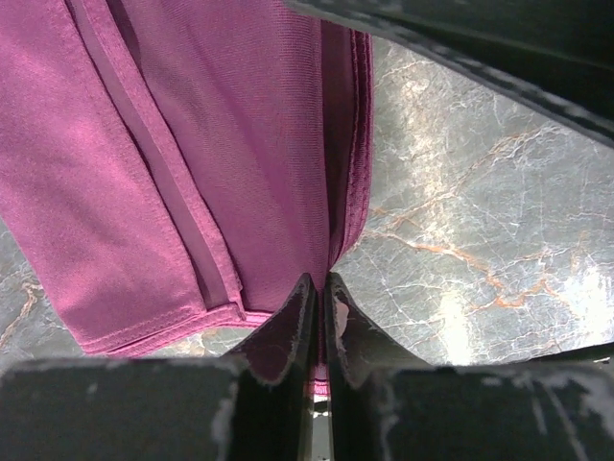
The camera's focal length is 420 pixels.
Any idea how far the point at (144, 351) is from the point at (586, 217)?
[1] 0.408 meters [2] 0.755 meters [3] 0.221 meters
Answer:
3
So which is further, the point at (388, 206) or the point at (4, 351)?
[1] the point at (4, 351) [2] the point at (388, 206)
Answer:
1
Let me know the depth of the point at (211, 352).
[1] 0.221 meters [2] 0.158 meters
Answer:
1
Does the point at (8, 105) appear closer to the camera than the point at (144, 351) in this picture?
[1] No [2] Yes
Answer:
2
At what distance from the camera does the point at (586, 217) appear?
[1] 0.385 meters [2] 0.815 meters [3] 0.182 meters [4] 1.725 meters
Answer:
3
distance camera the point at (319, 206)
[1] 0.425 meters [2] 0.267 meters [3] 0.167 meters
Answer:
3
